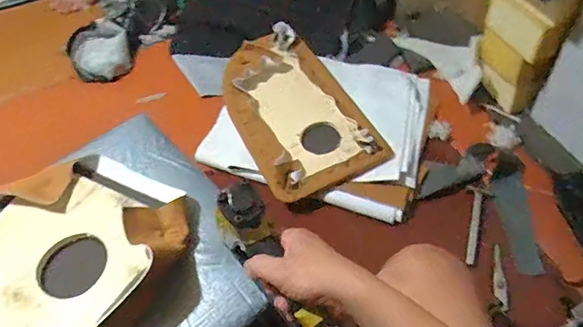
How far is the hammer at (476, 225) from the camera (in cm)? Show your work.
Opposite edges: (473, 184), (472, 266)
Real span parallel to the image plane: about 15.3 cm
Span in pixels = sqrt((473 - 472)^2 + (266 - 184)^2) = 82 px
Focal length: about 460 px
Depth = focal length * real span / span in pixels = 460 * 15.3 / 82 = 85.8 cm
